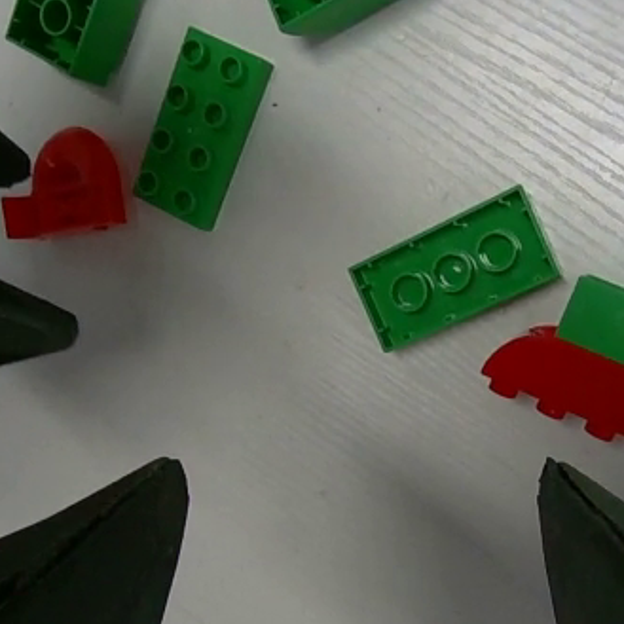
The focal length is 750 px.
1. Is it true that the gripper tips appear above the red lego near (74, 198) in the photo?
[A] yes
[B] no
B
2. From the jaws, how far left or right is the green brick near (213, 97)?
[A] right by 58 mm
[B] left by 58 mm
B
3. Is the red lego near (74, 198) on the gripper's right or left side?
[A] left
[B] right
A
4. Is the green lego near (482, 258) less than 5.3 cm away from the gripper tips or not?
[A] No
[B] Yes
A
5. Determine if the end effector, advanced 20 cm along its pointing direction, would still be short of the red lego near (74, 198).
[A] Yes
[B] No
B
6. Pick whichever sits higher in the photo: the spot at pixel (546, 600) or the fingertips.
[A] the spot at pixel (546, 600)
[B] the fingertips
B
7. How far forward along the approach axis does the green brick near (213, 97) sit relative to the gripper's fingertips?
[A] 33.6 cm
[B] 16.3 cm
B
